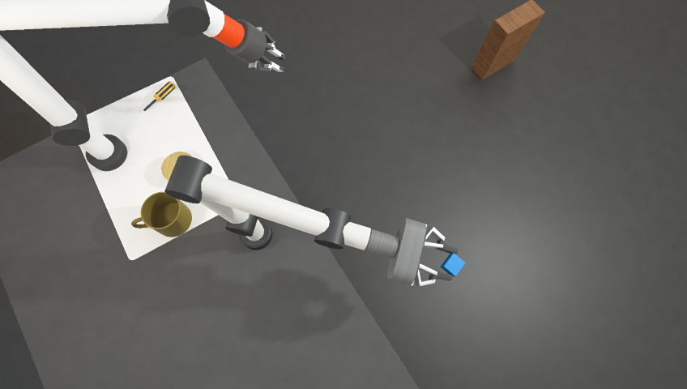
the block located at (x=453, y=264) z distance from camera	83.0 centimetres
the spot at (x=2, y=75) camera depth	73.5 centimetres
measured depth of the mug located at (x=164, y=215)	105.8 centimetres
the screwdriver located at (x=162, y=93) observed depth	114.8 centimetres
